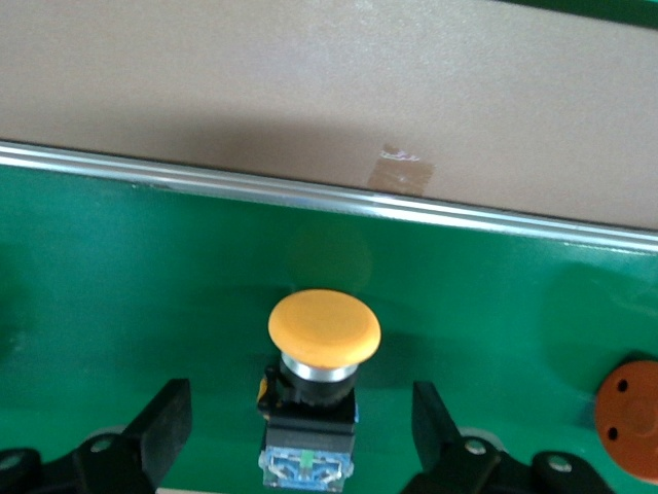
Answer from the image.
A robot computes the horizontal offset from the orange button at x=627, y=398 to the yellow button at x=325, y=328 in image pixels, with x increasing rightward. Is that offset positive or negative?
=> Negative.
After the wrist spins the camera half a turn around its viewing axis, where would the orange button at x=627, y=398 be relative to the yellow button at x=325, y=328: left or right?
=> Left.
